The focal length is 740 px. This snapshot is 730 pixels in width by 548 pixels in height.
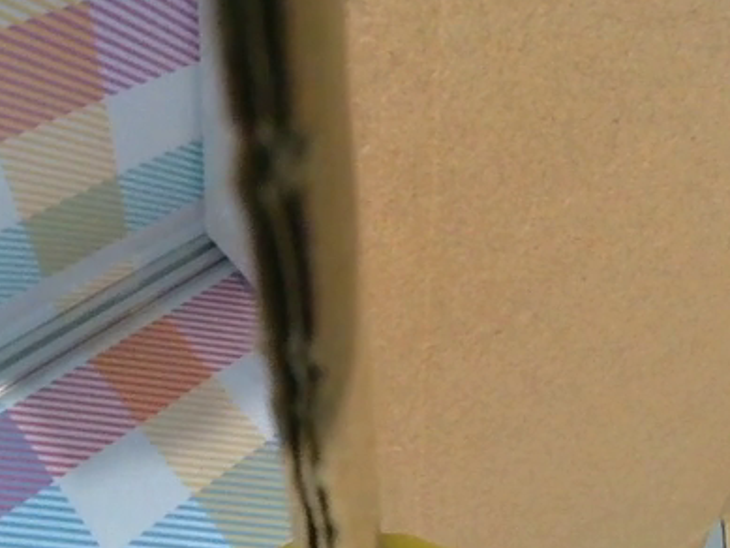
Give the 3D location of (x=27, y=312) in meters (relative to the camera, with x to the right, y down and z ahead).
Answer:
(-0.312, 0.036, 0.673)

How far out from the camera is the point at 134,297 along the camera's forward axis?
2.450 feet

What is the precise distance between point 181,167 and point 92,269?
130 mm

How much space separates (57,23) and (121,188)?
0.185 metres

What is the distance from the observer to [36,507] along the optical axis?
64.0cm

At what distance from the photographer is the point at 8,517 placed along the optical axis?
2.073 feet

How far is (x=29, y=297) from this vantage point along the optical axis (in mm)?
662

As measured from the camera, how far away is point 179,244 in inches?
30.29

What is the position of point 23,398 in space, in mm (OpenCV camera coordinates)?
(-326, 119, 692)

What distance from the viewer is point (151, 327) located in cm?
75.7

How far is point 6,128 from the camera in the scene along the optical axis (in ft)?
1.672

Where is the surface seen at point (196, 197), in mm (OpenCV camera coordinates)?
(-167, -75, 728)

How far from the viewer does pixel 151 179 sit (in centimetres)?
66.0

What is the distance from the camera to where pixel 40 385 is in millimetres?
702

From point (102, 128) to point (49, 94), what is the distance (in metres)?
0.062
